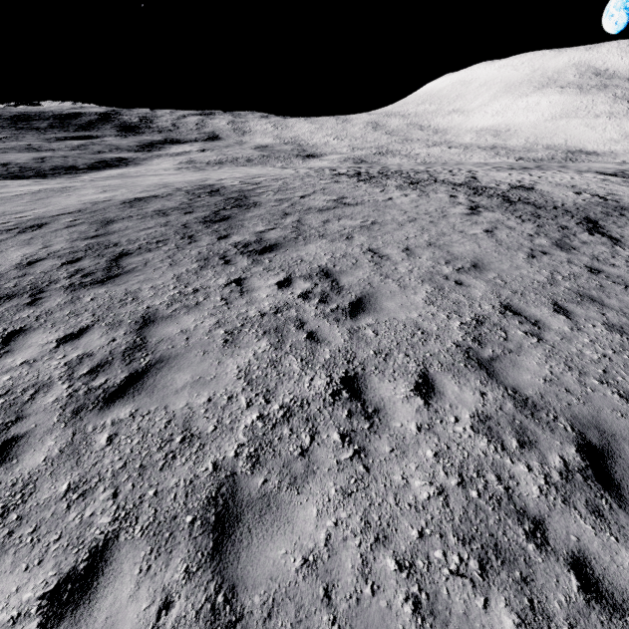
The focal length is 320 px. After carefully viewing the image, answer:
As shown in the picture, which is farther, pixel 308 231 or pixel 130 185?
pixel 130 185

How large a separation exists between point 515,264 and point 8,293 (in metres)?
12.2

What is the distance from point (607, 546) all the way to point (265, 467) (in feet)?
10.4

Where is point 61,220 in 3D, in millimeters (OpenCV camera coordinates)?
(-9563, -3547, 11982)

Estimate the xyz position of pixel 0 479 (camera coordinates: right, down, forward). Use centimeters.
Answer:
(-321, 169, 326)

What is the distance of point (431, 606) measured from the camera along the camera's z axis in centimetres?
245

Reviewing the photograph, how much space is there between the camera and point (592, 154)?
78491 millimetres

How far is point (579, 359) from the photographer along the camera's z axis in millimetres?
5102

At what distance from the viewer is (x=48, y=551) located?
2717 millimetres

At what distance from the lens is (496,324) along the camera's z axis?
19.6 feet

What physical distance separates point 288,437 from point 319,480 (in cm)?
64

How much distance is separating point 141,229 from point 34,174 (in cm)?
7574

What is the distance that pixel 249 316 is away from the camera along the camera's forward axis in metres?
6.08

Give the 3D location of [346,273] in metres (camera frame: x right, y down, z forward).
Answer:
(0.79, -1.02, 7.91)

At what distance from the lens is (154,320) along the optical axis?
5.94 metres

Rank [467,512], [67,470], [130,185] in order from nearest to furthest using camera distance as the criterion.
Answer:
1. [467,512]
2. [67,470]
3. [130,185]

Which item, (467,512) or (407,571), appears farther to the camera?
(467,512)

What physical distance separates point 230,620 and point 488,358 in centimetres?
461

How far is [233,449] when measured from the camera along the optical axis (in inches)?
142

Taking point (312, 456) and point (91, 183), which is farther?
point (91, 183)

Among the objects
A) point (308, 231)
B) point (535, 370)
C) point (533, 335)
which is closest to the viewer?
point (535, 370)

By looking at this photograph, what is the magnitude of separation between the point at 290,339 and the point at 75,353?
11.2 ft

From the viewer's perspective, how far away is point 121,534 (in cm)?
283
